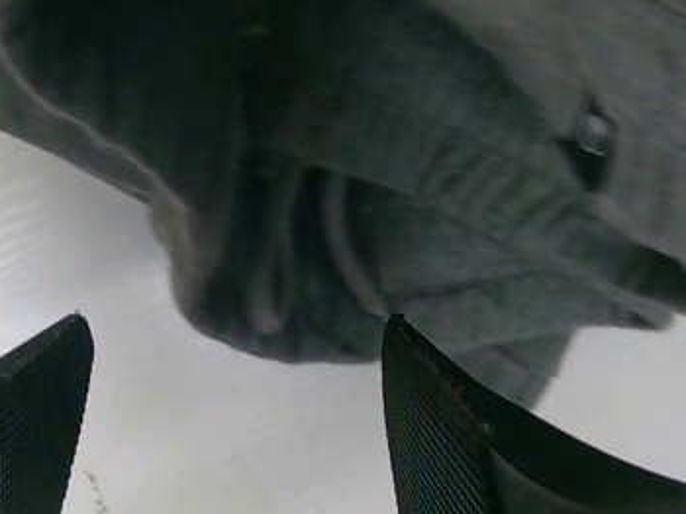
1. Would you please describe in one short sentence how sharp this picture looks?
The picture is rather blurry, with soft detail in much of it.
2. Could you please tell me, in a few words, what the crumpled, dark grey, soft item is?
A piece of clothing
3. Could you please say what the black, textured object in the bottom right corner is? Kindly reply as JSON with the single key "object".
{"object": "gripper finger"}
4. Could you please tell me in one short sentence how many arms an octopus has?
An octopus has eight arms.
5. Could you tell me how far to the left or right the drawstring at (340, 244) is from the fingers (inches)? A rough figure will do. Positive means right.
1
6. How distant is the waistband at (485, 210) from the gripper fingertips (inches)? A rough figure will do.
3
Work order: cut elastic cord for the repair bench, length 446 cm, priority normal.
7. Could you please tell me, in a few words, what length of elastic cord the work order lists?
446 cm
